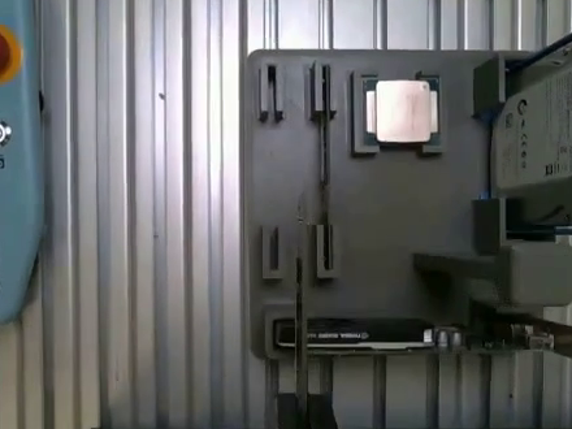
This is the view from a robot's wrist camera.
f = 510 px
(1) Looking at this photo, what's the depth of the spot at pixel (124, 174)? Give it in millimetres.
Solution: around 359 mm
(2) The spot at pixel (77, 376) — depth? Give it in millimetres.
Solution: around 347 mm
(3) Guess how far the spot at pixel (255, 85) is from the lens. Give it in millimetres.
Solution: around 365 mm
(4) In the actual world, the spot at pixel (122, 215) is how far from the spot at pixel (42, 326)? Give it in millimetres.
Solution: around 97 mm
(5) Camera distance of the spot at pixel (324, 287)? Give it in millimetres.
Solution: around 358 mm
